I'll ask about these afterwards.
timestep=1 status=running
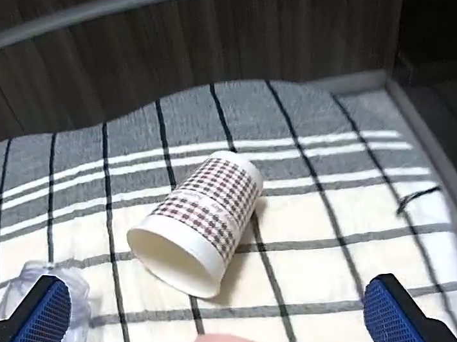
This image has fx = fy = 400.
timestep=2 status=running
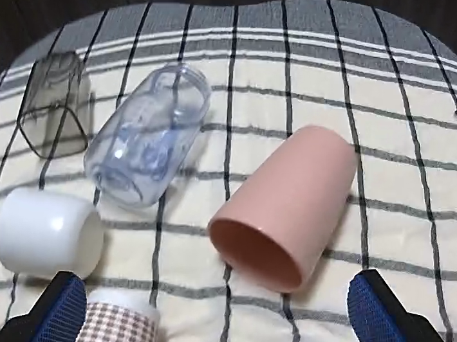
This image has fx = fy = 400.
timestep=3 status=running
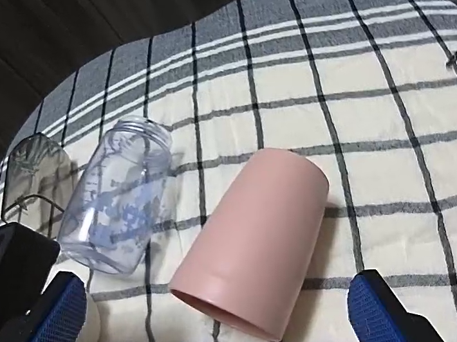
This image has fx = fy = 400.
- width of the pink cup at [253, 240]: 6.5 cm
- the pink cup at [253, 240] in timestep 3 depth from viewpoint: 21.3 cm
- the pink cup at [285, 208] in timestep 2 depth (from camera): 23.4 cm
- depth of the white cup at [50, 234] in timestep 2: 25.2 cm
